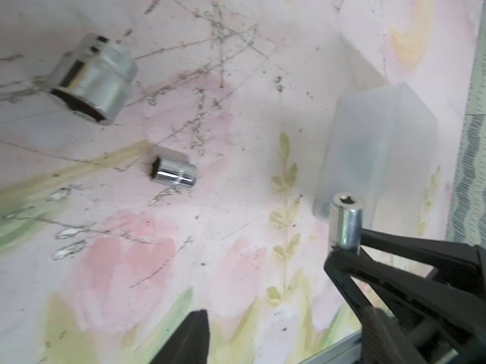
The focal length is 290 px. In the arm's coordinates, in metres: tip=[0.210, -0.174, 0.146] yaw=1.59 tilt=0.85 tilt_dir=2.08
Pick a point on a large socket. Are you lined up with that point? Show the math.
Large socket: at (93, 79)
Spot straight below the gripper: (142, 232)
Gap right in the image ≈ -0.029 m
Gap up in the image ≈ 0.084 m
Image right, in the arm's axes = (cos(yaw), sin(yaw)) = (cos(1.59), sin(1.59)) = (-0.019, 1.000)
Image up, in the arm's axes = (-sin(yaw), cos(yaw)) = (-1.000, -0.019)
Move = gap right × image right + gap up × image up = -0.029 × (-0.019, 1.000) + 0.084 × (-1.000, -0.019) = (-0.083, -0.031) m
Target = tip + move = (0.210, -0.174) + (-0.083, -0.031) = (0.127, -0.205) m
Length of the move = √((-0.083)² + (-0.031)²) = 0.089 m
Lined up (within 0.02 m)? 0.089 ≥ 0.02, so no
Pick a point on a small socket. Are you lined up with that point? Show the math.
Small socket: at (174, 170)
Spot straight below the gripper: (142, 232)
Gap right in the image ≈ 0.015 m
Gap up in the image ≈ 0.038 m
Image right, in the arm's axes = (cos(yaw), sin(yaw)) = (cos(1.59), sin(1.59)) = (-0.019, 1.000)
Image up, in the arm's axes = (-sin(yaw), cos(yaw)) = (-1.000, -0.019)
Move = gap right × image right + gap up × image up = 0.015 × (-0.019, 1.000) + 0.038 × (-1.000, -0.019) = (-0.038, 0.014) m
Target = tip + move = (0.210, -0.174) + (-0.038, 0.014) = (0.172, -0.160) m
Length of the move = √((-0.038)² + 0.014²) = 0.040 m
Lined up (within 0.02 m)? 0.040 ≥ 0.02, so no
